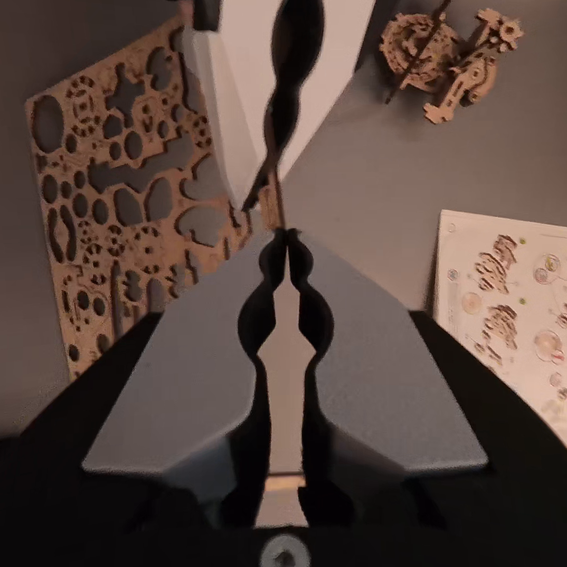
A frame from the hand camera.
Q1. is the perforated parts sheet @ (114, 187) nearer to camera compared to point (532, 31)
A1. Yes

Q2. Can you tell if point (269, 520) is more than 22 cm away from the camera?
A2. Yes

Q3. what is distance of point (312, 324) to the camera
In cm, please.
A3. Roughly 10.5 cm

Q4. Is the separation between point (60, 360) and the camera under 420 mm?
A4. Yes

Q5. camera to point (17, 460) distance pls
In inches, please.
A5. Roughly 2.7 in

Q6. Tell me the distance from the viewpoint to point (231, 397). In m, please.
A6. Roughly 0.077 m

